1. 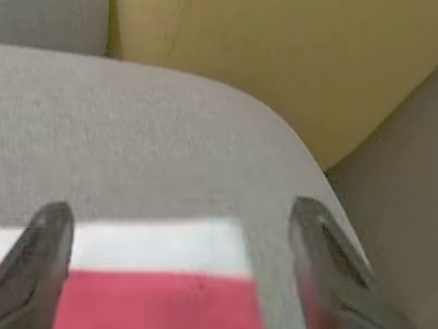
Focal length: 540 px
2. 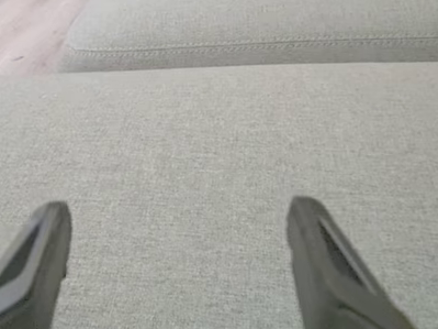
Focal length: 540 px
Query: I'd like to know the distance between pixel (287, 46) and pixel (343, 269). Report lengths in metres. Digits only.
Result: 0.541
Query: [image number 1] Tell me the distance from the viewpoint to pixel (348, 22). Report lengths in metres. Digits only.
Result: 0.447
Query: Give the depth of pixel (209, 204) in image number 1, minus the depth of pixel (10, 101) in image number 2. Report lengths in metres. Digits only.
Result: -0.150
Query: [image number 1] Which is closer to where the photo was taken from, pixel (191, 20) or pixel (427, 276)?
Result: pixel (191, 20)
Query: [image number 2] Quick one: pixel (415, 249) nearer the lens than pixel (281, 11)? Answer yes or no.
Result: Yes.
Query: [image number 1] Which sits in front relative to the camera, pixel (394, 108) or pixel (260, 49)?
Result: pixel (260, 49)
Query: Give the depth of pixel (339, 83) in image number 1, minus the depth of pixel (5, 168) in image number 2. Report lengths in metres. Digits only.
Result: 0.183
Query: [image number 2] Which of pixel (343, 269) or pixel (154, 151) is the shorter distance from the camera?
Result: pixel (343, 269)
